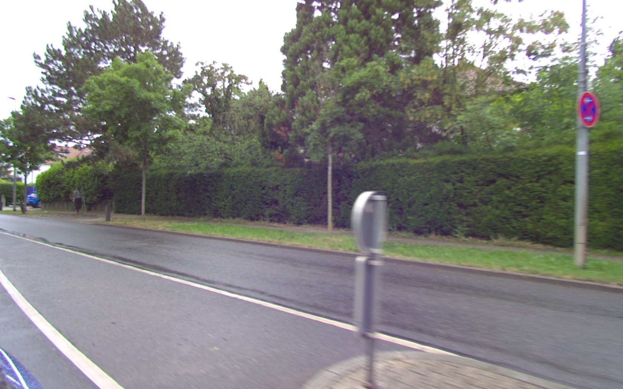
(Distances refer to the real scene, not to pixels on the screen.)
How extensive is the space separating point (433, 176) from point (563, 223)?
326 centimetres

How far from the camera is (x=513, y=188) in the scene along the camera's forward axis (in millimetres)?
9710

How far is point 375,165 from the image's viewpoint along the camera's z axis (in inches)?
461

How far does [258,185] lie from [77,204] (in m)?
16.1

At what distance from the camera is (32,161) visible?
27.2 m

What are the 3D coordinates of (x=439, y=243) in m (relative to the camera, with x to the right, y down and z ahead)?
(3.32, 1.24, 9.79)

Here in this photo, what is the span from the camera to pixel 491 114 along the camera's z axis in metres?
10.8

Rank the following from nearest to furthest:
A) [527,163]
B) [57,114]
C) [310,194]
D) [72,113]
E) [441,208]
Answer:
[527,163]
[441,208]
[310,194]
[72,113]
[57,114]

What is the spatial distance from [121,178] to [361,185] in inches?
646

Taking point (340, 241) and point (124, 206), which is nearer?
point (340, 241)

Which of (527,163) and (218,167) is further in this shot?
(218,167)

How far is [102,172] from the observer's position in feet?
84.1

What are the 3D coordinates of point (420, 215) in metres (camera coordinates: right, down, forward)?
(3.13, 0.57, 10.84)

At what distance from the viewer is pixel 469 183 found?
1003 cm

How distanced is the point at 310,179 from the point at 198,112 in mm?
13440

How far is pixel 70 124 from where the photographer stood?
19.8 meters

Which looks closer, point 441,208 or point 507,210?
point 507,210

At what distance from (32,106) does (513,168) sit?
2383 cm

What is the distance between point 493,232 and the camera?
964cm

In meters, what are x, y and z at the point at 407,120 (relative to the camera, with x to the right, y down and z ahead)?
(3.02, -2.27, 11.75)

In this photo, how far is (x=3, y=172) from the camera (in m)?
75.7

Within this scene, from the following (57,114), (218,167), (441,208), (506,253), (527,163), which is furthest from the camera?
(57,114)

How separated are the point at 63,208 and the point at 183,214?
17394mm
